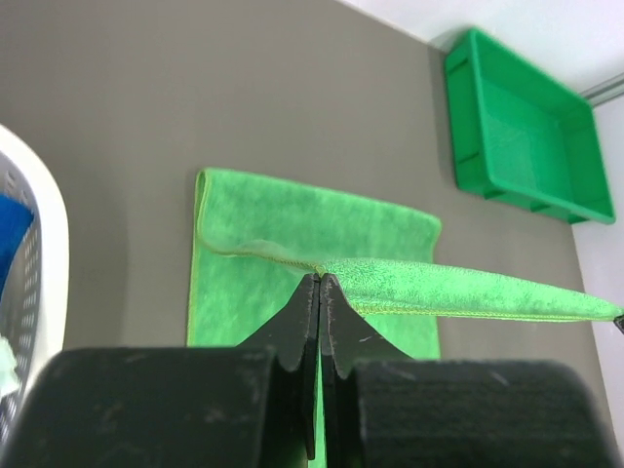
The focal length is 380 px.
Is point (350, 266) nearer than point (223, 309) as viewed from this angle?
Yes

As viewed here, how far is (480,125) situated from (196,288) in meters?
0.42

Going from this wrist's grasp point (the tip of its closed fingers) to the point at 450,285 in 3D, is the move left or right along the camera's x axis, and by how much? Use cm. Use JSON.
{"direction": "right", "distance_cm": 7.3}

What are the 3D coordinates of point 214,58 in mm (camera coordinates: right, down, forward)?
(-102, -175, 375)

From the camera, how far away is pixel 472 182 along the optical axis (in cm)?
52.1

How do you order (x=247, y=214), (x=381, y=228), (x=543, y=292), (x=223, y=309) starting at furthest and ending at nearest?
1. (x=381, y=228)
2. (x=247, y=214)
3. (x=223, y=309)
4. (x=543, y=292)

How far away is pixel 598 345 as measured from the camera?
67.6 centimetres

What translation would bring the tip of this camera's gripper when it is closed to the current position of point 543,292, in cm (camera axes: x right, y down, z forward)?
(15.6, 2.1, 11.2)

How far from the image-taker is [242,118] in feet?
1.24

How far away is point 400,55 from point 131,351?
58.6cm

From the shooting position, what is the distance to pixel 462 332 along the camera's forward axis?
1.587ft

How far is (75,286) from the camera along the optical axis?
27.3 centimetres

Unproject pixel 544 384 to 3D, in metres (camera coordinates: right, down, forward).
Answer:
(0.019, 0.013, 0.032)

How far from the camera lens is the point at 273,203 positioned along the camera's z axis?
14.75 inches

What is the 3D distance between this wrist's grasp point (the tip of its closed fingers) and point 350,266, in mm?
28

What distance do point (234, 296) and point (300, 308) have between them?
24.0cm

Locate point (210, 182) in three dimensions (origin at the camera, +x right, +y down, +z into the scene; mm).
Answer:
(-96, -47, 343)

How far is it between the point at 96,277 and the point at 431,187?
0.41 m

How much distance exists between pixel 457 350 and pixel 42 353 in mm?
433

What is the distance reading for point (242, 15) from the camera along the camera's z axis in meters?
0.41

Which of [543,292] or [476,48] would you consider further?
[476,48]

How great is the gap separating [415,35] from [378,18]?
72 mm

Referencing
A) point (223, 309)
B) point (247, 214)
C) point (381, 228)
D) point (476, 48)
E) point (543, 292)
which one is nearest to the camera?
point (543, 292)

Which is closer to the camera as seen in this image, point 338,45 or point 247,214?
point 247,214

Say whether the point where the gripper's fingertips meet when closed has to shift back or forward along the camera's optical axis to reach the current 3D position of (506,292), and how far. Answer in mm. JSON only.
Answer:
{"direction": "forward", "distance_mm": 87}

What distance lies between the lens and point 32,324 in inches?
7.59

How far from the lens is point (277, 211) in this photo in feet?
1.23
